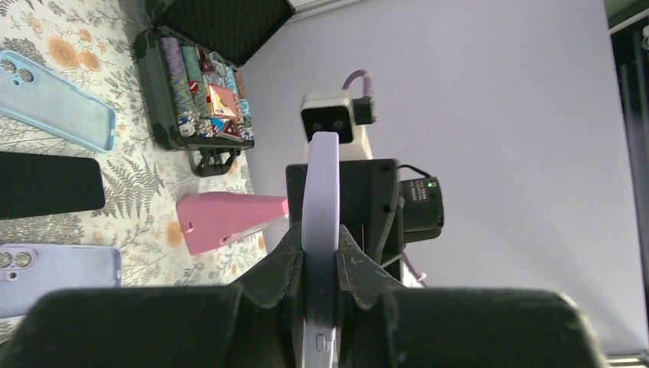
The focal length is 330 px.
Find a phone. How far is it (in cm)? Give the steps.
Position in the image: (50, 184)
Edges: (52, 156), (52, 213)
Span in the image = 213 - 156 = 57 px
Real span ≈ 7.0 cm
Depth = focal length × real span / span in the image = 330 × 7.0 / 57 = 40.5 cm
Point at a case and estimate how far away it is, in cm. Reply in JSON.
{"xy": [230, 26], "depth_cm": 72.5}
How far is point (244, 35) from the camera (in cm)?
79.1
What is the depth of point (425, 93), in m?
0.85
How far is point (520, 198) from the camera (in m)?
0.82
